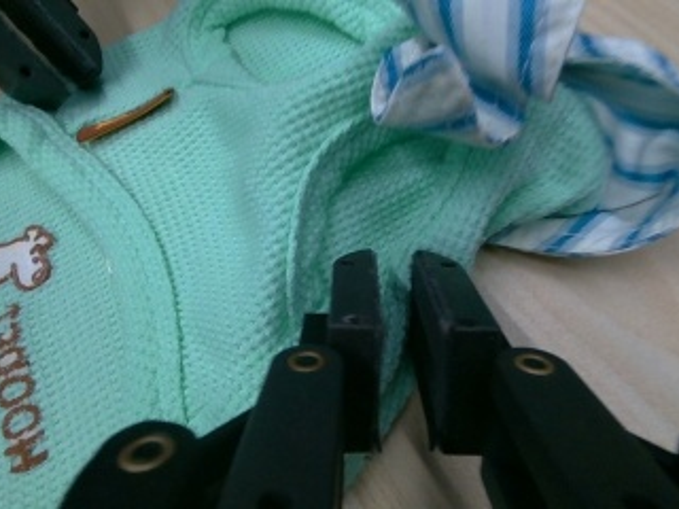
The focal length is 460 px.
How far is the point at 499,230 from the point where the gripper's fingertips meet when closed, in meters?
0.031

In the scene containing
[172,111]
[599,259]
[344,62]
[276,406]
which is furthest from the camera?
[172,111]

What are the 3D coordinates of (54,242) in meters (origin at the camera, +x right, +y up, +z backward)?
(-0.078, 0.003, -0.127)

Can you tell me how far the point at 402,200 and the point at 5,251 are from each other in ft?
0.400

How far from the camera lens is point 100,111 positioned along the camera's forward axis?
6.04 inches

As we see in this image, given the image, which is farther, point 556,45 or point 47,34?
point 47,34

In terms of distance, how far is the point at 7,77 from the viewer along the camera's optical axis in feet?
0.465

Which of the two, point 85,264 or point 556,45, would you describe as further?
point 85,264

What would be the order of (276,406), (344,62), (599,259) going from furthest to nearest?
(599,259) → (344,62) → (276,406)

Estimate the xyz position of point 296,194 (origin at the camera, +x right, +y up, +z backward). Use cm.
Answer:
(-0.9, 1.2, -9.4)

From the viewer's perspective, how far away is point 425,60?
0.072 m

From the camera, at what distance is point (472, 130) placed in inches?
3.05

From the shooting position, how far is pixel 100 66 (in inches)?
6.11

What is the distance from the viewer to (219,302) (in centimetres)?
9.8

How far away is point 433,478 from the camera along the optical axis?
0.339 feet

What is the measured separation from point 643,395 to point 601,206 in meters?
0.046

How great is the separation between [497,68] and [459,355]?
4.4 centimetres

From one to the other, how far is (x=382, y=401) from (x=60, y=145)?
0.407 ft

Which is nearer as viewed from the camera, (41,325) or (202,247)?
(202,247)

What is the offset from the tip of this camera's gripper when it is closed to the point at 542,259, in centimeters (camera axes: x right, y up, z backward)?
(4.2, 0.5, -0.8)

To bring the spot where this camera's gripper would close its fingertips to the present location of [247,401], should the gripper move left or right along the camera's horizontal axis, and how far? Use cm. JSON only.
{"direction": "left", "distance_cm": 2.9}

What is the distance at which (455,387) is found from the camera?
0.071m

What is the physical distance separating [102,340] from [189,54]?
9.7 centimetres

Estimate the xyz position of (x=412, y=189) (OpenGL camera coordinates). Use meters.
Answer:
(0.016, 0.014, -0.101)

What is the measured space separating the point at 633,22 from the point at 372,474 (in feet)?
0.524

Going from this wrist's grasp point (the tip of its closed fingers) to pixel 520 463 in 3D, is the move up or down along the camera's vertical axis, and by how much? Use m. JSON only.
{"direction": "down", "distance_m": 0.022}

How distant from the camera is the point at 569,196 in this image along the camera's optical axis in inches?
4.44
